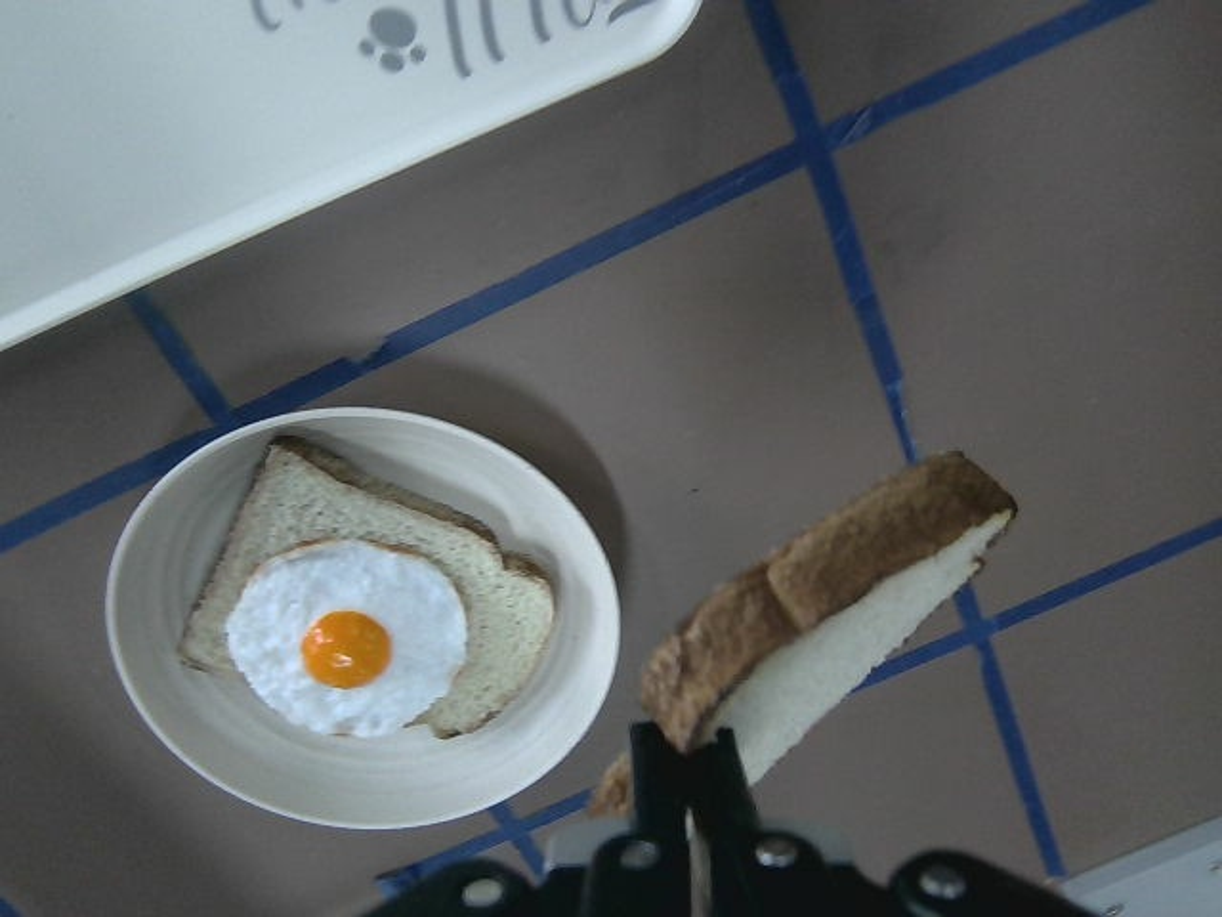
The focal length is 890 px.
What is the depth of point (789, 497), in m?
0.377
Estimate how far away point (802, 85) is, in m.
0.312
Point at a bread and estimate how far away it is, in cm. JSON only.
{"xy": [841, 612], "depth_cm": 14.6}
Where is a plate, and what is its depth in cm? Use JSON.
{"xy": [537, 725], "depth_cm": 39.5}
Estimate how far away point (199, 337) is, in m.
0.326
